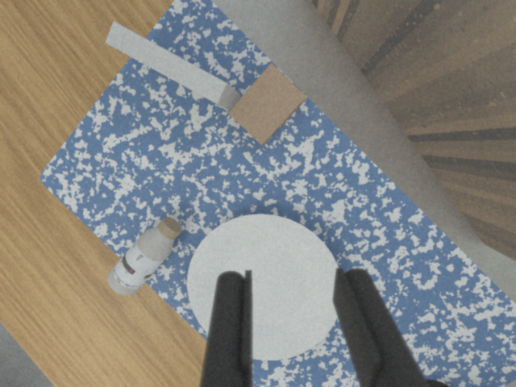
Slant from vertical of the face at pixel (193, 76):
90°
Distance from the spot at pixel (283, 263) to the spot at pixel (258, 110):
8.1 inches
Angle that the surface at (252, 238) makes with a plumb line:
69°
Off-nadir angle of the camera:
11°
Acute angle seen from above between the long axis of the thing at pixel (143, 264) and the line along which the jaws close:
47°
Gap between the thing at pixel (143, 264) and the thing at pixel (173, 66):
6.5 inches
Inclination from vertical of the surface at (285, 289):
90°
